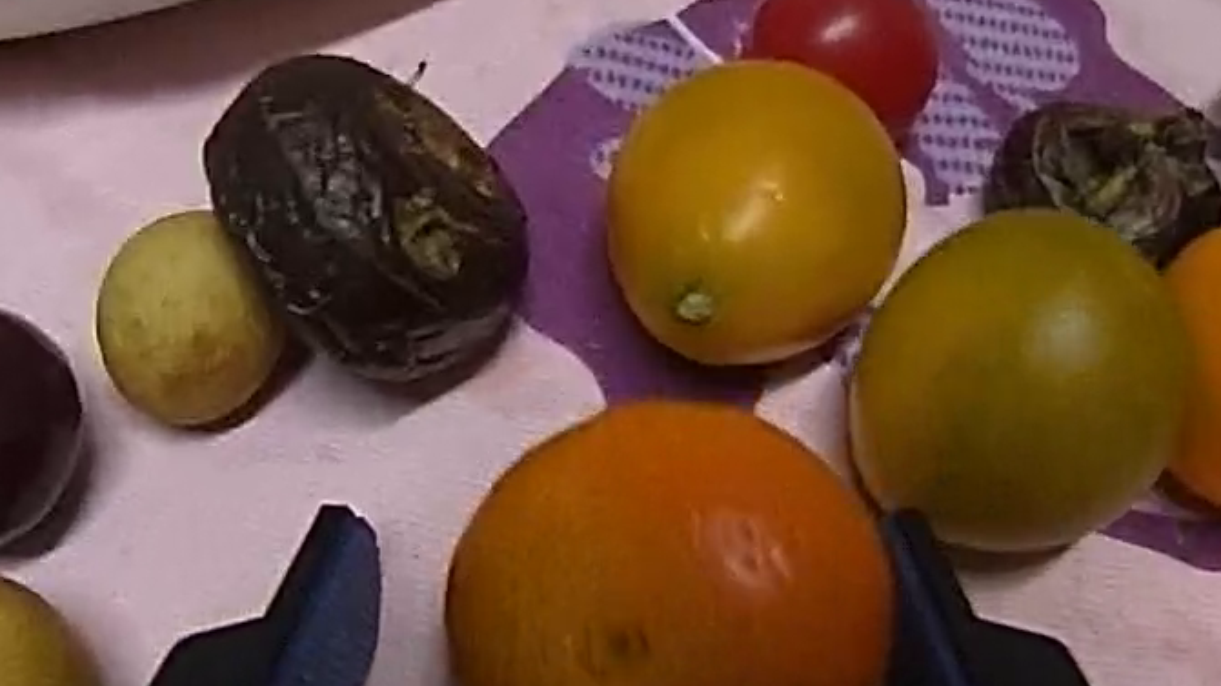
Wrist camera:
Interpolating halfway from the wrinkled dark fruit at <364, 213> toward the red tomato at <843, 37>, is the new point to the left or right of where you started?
right
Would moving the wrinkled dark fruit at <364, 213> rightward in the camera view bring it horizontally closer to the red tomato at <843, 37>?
yes
